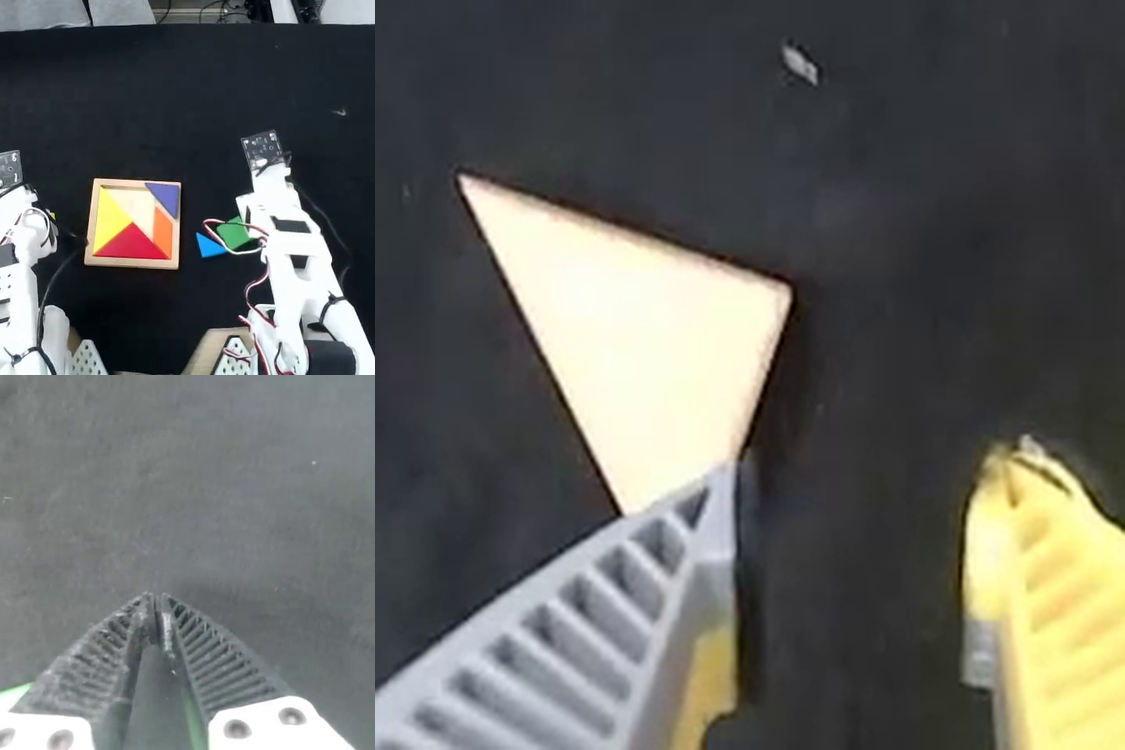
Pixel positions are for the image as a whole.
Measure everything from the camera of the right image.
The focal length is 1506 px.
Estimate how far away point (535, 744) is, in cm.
9.5
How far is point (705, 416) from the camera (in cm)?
14.8
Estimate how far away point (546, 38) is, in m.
0.159
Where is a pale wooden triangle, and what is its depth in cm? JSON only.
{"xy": [641, 330], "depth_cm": 14.9}
